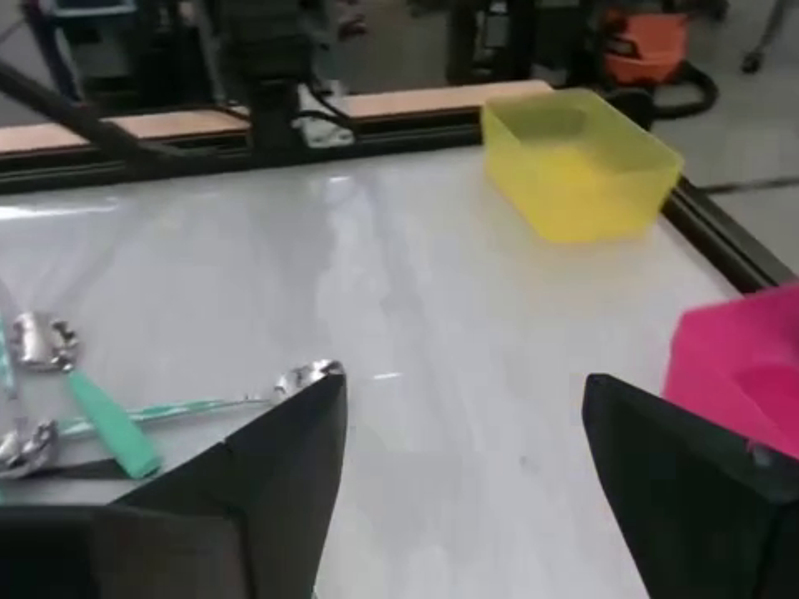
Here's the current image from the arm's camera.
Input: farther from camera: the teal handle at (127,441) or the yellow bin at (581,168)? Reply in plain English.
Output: Of the two, the teal handle at (127,441) and the yellow bin at (581,168), the farther is the yellow bin.
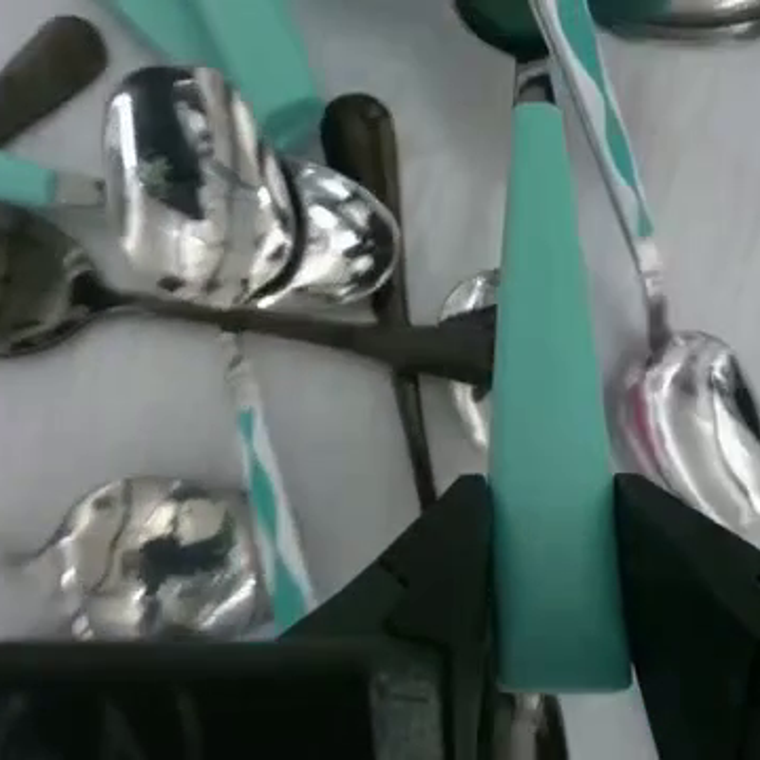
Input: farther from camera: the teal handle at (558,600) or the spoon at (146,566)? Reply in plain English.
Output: Of the two, the teal handle at (558,600) and the spoon at (146,566), the farther is the spoon.
